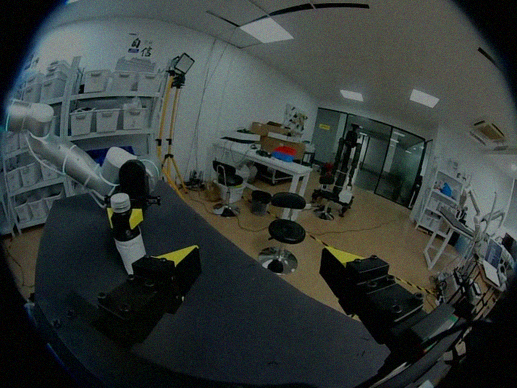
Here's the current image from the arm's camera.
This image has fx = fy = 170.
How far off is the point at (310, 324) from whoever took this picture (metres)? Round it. 0.3 m
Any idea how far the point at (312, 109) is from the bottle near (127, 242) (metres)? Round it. 5.5 m
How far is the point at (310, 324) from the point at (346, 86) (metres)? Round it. 4.3 m
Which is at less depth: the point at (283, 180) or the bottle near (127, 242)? the bottle near (127, 242)
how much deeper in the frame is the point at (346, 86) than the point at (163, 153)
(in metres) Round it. 1.0 m
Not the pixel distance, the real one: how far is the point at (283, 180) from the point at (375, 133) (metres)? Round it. 3.3 m
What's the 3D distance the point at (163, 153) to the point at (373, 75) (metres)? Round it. 3.7 m
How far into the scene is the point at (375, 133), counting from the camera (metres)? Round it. 4.1 m
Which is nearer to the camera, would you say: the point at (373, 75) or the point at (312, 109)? the point at (373, 75)
